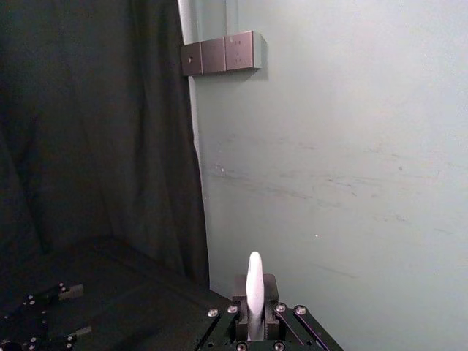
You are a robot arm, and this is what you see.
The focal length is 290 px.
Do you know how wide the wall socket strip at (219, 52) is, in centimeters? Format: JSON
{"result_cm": 8.7}

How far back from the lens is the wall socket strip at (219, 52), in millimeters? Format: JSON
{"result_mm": 780}

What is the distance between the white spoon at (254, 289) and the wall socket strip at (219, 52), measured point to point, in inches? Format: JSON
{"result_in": 29.5}

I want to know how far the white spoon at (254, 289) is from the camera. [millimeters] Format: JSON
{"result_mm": 141}

